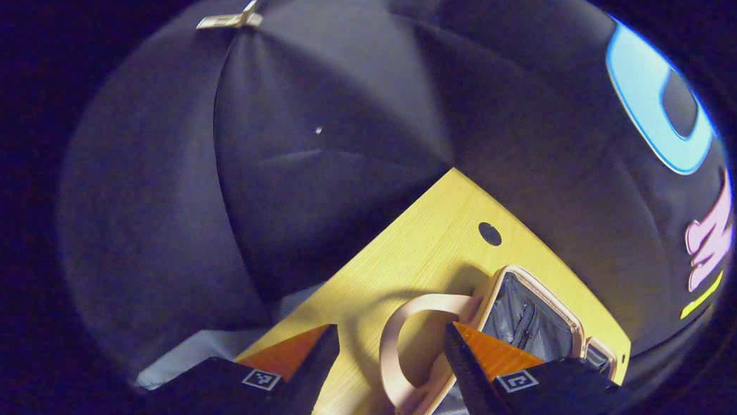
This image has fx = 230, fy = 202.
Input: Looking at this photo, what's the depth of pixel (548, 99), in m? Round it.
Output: 0.21 meters
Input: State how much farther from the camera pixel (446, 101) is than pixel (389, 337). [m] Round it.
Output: 0.18 meters
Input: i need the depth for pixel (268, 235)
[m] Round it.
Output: 0.41 meters
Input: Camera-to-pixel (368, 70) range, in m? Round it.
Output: 0.30 meters
